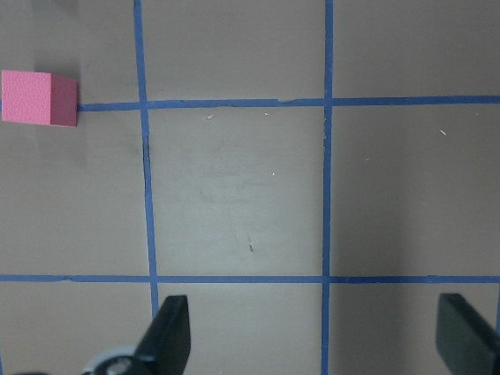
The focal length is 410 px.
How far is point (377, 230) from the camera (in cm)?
55.5
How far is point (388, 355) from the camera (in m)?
0.582
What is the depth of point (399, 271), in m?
0.562
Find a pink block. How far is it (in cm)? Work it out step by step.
Location: (37, 98)
Endpoints: (37, 123), (40, 73)
Span in pixels = sqrt((40 - 37)**2 + (123 - 73)**2) = 50 px
Actual span ~ 5.8 cm
Depth = focal length * actual span / span in pixels = 410 * 5.8 / 50 = 47.6 cm
